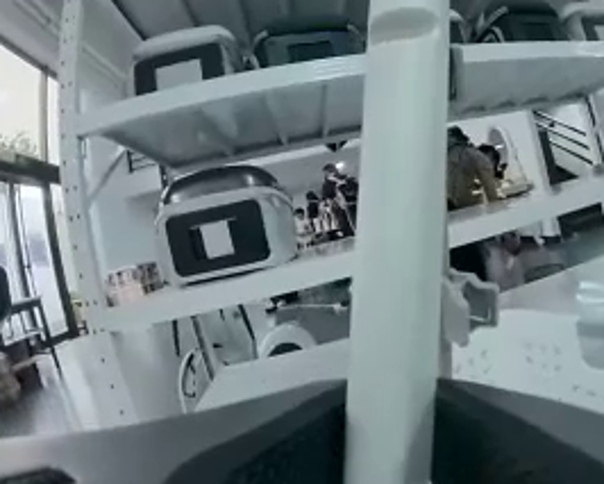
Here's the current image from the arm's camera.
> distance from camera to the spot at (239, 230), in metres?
The camera is 0.783 m from the spot at (239, 230).
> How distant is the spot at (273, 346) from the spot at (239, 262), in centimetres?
Close to 77.1 cm.
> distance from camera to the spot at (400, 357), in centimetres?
Maybe 9.1 cm.
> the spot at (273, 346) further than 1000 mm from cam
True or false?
True
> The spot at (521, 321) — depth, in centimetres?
Its depth is about 25.2 cm.
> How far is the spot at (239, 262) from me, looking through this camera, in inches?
The depth is 31.1 in.
